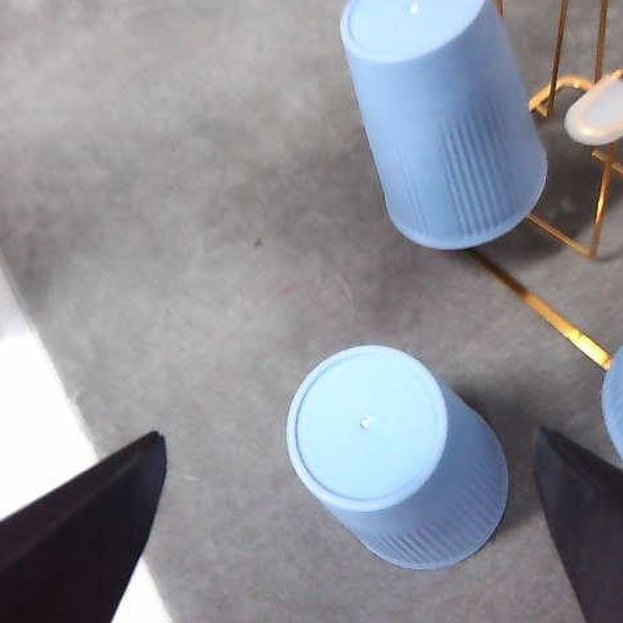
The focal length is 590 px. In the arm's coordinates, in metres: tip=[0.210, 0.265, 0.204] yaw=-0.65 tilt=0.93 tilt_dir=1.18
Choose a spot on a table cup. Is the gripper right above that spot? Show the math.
Table cup: pixel (397, 453)
Where the gripper would land: (454, 540)
Error right in the image ≈ -0.007 m
Error up in the image ≈ 0.019 m
Image right, in the arm's axes = (cos(yaw), sin(yaw)) = (cos(-0.65), sin(-0.65)) = (0.796, -0.605)
Image up, in the arm's axes = (-sin(yaw), cos(yaw)) = (0.605, 0.796)
Move = error right × image right + error up × image up = -0.007 × (0.796, -0.605) + 0.019 × (0.605, 0.796) = (0.006, 0.019) m
Target = tip + move = (0.210, 0.265) + (0.006, 0.019) = (0.216, 0.284) m
Distance to move = √(0.006² + 0.019²) = 0.01992 m
Lined up (within 0.02 m)? 0.01992 < 0.02, so yes
